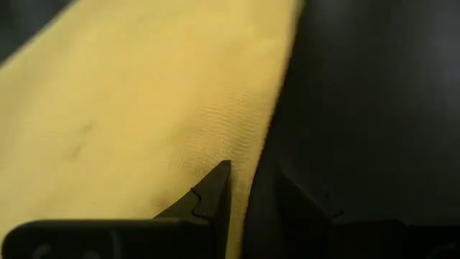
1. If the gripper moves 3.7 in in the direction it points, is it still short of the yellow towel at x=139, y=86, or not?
No
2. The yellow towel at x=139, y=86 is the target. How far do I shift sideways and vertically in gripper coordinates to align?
Left 2.5 in; up 1.3 in
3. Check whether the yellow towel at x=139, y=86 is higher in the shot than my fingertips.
Yes
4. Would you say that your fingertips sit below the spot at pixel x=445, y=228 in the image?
No
